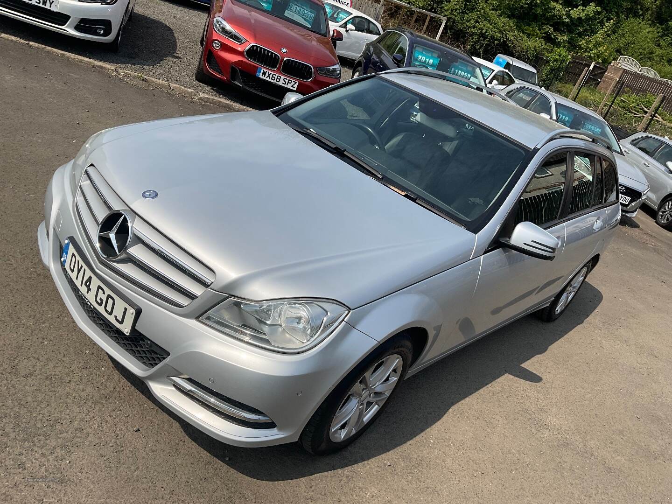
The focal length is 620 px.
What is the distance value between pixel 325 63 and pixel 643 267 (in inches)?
206

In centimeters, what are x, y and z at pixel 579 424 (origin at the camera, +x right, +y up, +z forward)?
(169, -120, 433)

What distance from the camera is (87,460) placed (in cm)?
273

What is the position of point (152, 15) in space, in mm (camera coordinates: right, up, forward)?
(-3437, 4435, 11703)

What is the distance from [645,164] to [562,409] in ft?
32.3

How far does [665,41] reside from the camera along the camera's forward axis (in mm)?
42031

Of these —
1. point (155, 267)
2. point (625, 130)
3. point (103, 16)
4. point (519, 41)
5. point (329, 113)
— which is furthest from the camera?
point (519, 41)

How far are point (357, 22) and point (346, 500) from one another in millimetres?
15265

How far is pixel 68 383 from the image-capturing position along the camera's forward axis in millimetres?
3104

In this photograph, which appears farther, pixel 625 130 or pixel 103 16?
pixel 625 130

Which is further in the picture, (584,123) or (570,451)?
(584,123)

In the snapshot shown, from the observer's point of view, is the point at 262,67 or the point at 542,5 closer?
the point at 262,67

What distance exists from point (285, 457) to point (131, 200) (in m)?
1.45

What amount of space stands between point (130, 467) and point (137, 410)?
1.19ft

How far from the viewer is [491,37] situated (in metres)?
28.3

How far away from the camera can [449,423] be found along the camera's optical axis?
12.6ft

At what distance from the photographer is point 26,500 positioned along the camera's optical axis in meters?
2.47

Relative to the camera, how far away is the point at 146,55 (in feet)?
30.1

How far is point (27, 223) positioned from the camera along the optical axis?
4277 millimetres

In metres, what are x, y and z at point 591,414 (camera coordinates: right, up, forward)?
(1.84, -1.17, 4.50)

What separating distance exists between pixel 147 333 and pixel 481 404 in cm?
242

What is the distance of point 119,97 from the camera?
24.2ft

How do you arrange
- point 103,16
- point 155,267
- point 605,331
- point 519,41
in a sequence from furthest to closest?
point 519,41, point 103,16, point 605,331, point 155,267
